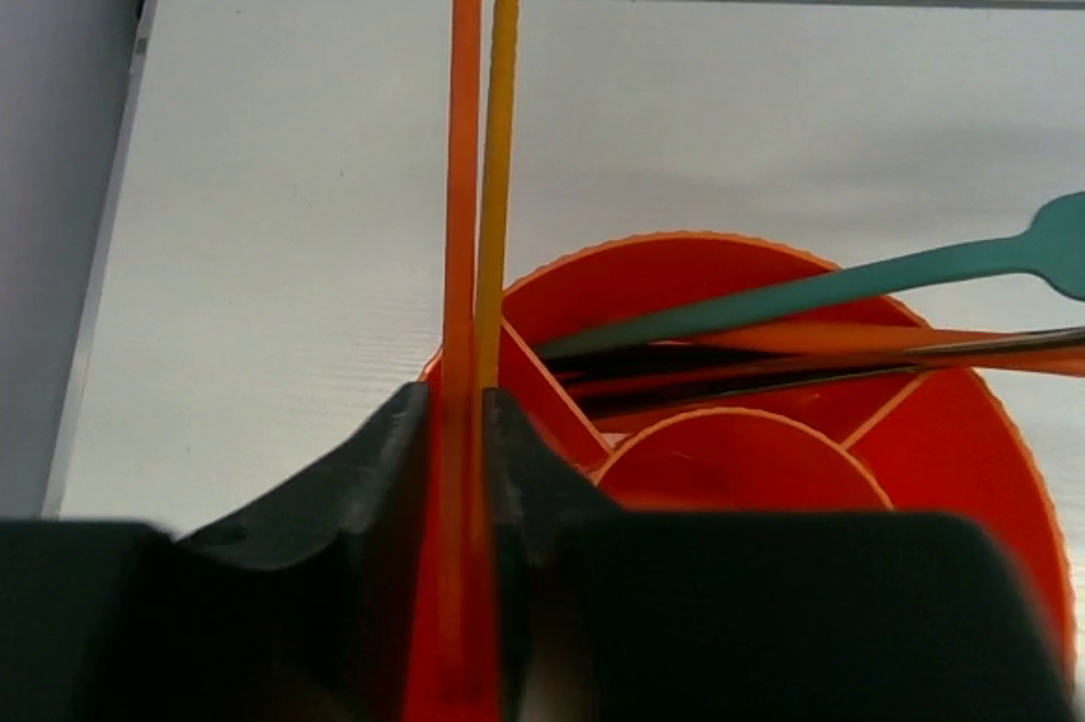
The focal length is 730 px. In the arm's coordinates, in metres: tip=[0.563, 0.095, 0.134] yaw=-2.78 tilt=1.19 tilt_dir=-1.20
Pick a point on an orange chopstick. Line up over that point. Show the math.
Orange chopstick: pixel (458, 389)
Going straight down, the gripper lands at: (455, 401)
Error right in the picture ≈ 0.001 m
Error up in the picture ≈ 0.001 m
Picture right, in the arm's axes = (cos(yaw), sin(yaw)) = (cos(-2.78), sin(-2.78)) = (-0.935, -0.354)
Picture up, in the arm's axes = (-sin(yaw), cos(yaw)) = (0.354, -0.935)
Move = error right × picture right + error up × picture up = 0.001 × (-0.935, -0.354) + 0.001 × (0.354, -0.935) = (-0.001, -0.001) m
Target = tip + move = (0.563, 0.095) + (-0.001, -0.001) = (0.562, 0.094) m
Length of the move = √((-0.001)² + (-0.001)²) = 0.001 m
Lined up before the move (within 0.02 m)? 0.001 < 0.02, so yes
